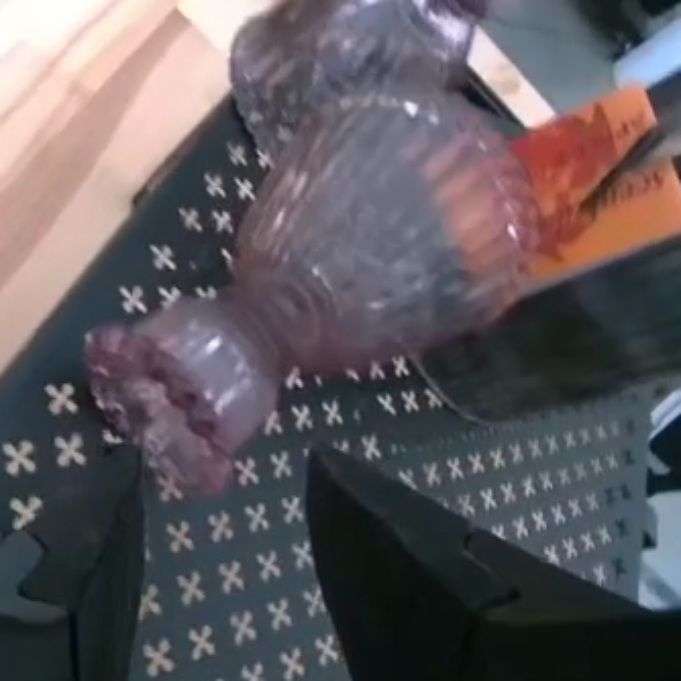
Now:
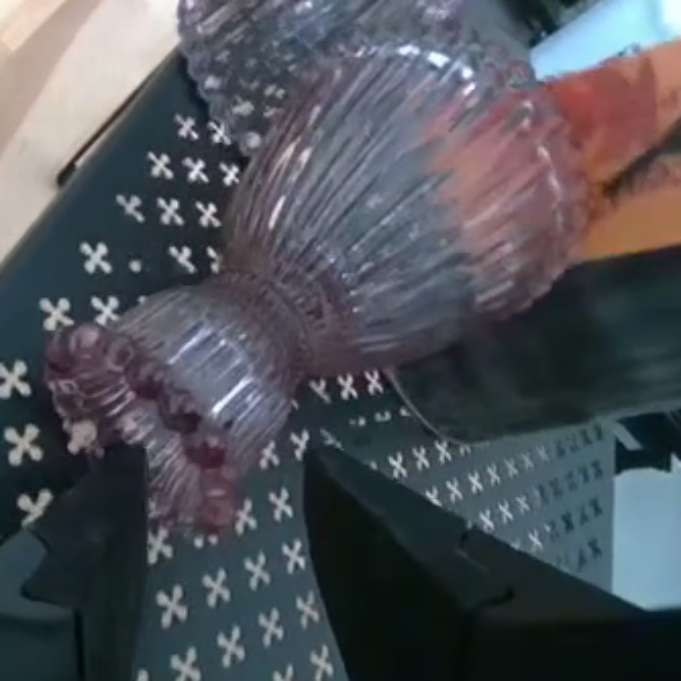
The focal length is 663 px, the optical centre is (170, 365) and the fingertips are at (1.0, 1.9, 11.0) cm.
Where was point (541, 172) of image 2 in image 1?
[497, 199]
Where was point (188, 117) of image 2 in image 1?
[238, 146]
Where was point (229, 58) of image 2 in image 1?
[273, 96]
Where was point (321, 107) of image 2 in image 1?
[316, 146]
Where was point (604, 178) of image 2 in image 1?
[582, 196]
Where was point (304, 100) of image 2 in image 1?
[304, 140]
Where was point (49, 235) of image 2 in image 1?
[127, 241]
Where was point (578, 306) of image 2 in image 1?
[568, 297]
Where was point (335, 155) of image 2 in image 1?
[324, 187]
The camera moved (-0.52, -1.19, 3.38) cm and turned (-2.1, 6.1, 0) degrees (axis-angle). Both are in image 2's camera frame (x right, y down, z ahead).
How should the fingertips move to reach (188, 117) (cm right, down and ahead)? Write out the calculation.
Same point in image 1: (238, 146)
Lens distortion: small
With the camera's turn undone = (238, 146) rotated by (2.1, -6.1, 0) degrees = (168, 120)
Parallax in x = 168 - 188 = -20 px
Pixels from centre = 168 - 170 = -2 px
Depth = (focal length * move right - pixels from centre * move ahead) / parallax = (663 * (-0.52) - (-2) * 3.38) / (-20) = (-344.76 - (-6.76)) / (-20) = -338 / (-20) = 16.9 cm
Right of the camera = (x - centre x) * depth / focal length = (188 - 170) * 16.9 / 663 = 0.5 cm
Down from the camera = (y - centre y) * depth / focal length = (117 - 365) * 16.9 / 663 = -6.3 cm
From the fingertips = (right, down, depth) - fingertips = (0.5, -6.3, 16.9) - (1.0, 1.9, 11.0) = (-0.5, -8.2, 5.9) cm
Between the fingers? no
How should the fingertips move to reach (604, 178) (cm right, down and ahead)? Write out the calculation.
Same point in image 1: (582, 196)
Lens distortion: small
With the camera's turn undone = (582, 196) rotated by (2.1, -6.1, 0) degrees = (493, 180)
Parallax in x = 493 - 604 = -111 px
Pixels from centre = 493 - 170 = 323 px
Depth = (focal length * move right - pixels from centre * move ahead) / parallax = (663 * (-0.52) - 323 * 3.38) / (-111) = (-344.76 - 1091.74) / (-111) = -1436.5 / (-111) = 12.9 cm
Right of the camera = (x - centre x) * depth / focal length = (604 - 170) * 12.9 / 663 = 8.4 cm
Down from the camera = (y - centre y) * depth / focal length = (178 - 365) * 12.9 / 663 = -3.6 cm
From the fingertips = (right, down, depth) - fingertips = (8.4, -3.6, 12.9) - (1.0, 1.9, 11.0) = (7.4, -5.5, 1.9) cm
Between the fingers? no
